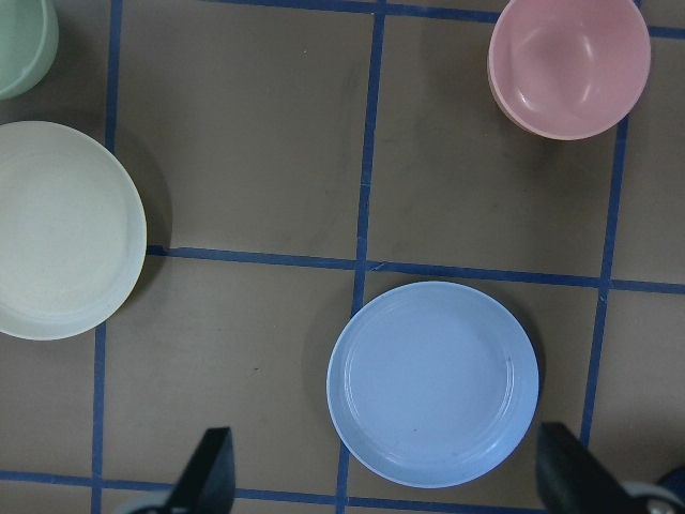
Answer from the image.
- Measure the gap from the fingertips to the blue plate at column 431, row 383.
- It measures 13.7 inches.
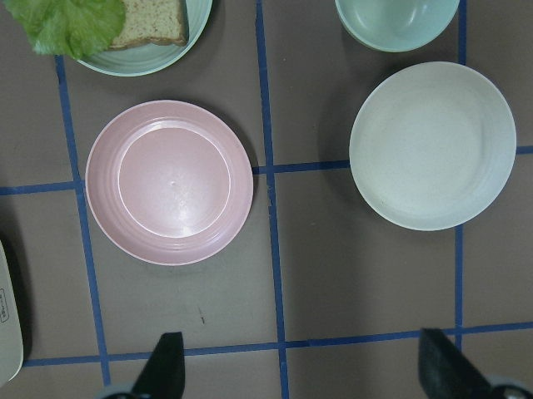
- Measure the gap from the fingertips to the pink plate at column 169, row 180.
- It measures 14.5 inches.
